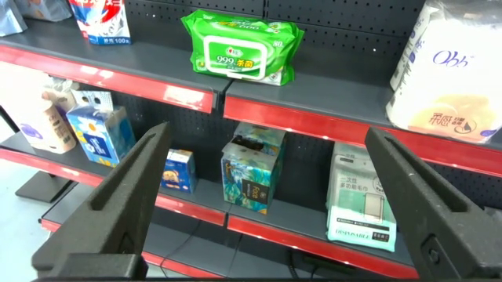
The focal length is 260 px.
If a grayscale depth render shows close things white and distant things black, which would be blacker, the tissue pack or the green packet @ (x=245, y=46)?
the tissue pack
If fog creeps into the image from the bottom edge, which of the tissue pack or the green packet @ (x=245, y=46) is swallowed first?
the tissue pack
If depth is the z coordinate along the optical axis, pointing away from the lens, is the depth of the green packet @ (x=245, y=46) higher than that of the tissue pack?
no
